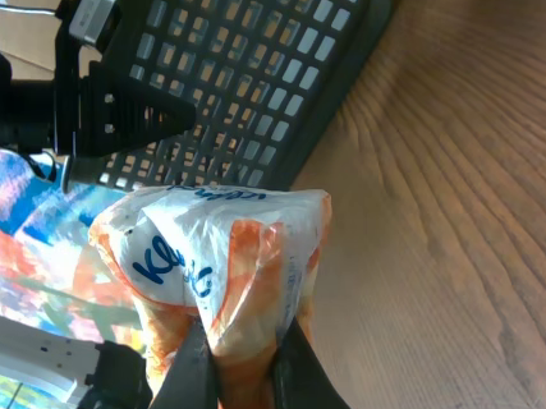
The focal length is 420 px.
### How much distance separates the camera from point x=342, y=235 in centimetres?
40.4 centimeters

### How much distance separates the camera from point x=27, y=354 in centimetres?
46.7 centimeters

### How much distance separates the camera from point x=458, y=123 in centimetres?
31.0 centimeters

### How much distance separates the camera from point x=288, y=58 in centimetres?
45.8 centimeters

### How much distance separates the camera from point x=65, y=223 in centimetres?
104.7 centimeters

